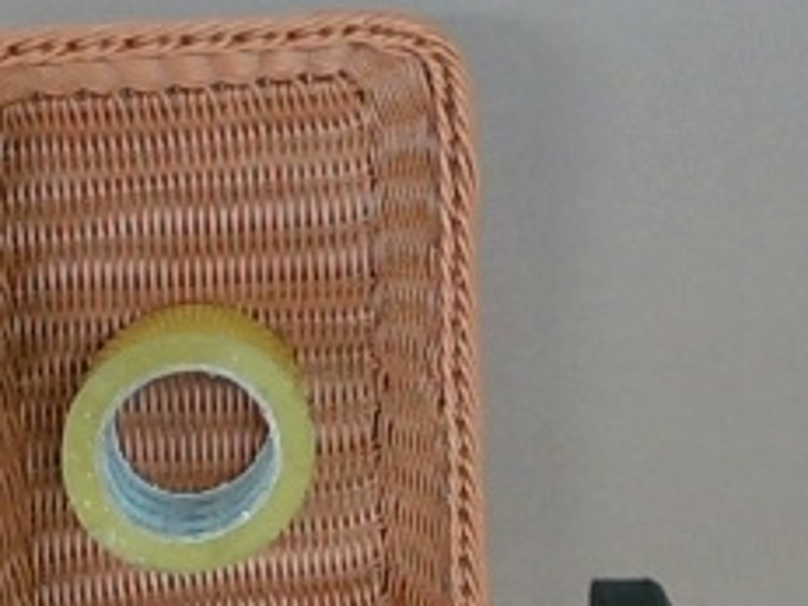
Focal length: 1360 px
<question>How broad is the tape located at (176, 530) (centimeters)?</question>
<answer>11.0</answer>
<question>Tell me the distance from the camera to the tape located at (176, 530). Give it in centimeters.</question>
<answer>61.4</answer>
